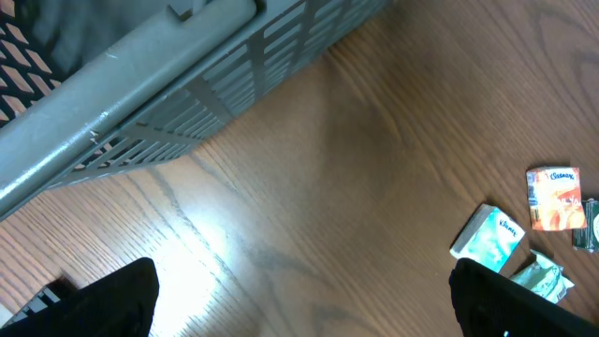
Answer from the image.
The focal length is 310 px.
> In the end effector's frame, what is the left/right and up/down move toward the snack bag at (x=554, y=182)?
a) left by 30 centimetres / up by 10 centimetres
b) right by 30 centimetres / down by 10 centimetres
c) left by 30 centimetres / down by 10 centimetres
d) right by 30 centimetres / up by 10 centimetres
b)
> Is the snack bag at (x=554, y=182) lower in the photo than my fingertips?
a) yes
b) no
b)
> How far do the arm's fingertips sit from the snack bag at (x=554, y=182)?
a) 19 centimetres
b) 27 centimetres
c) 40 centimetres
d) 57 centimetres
c)
